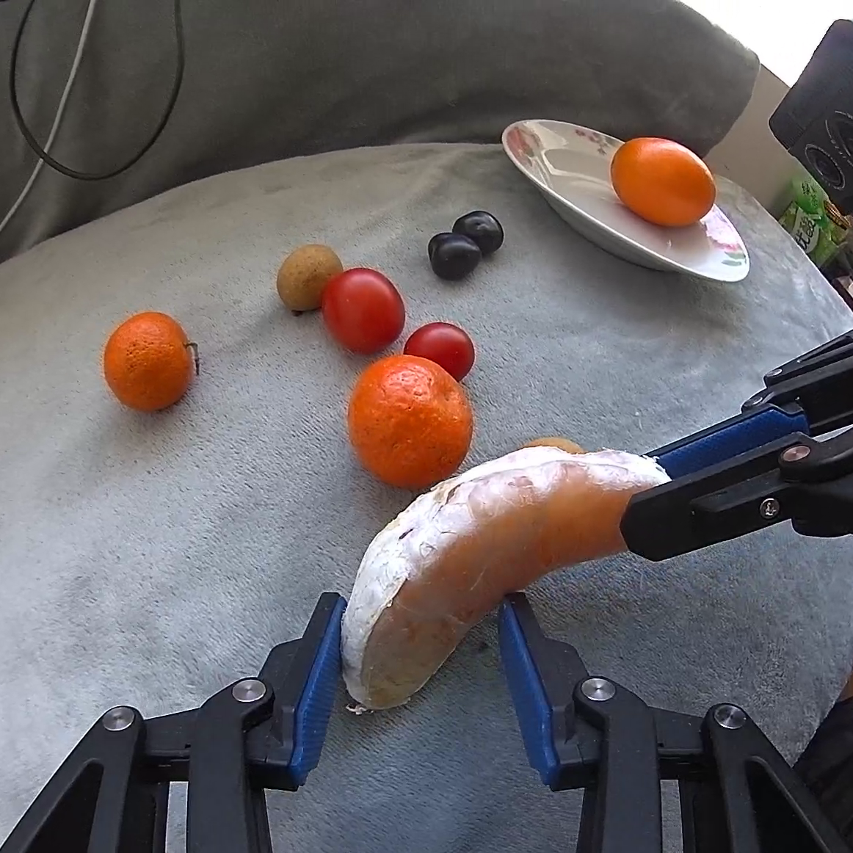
If you faced the camera, which of your ears, left or right, would be farther from the orange located at x=662, y=182?
Options: right | left
=> right
Reading the objects left to right like words in a sentence, does the big tangerine located at x=409, y=420 come before or after the orange located at x=662, y=182?
Options: after | before
=> before
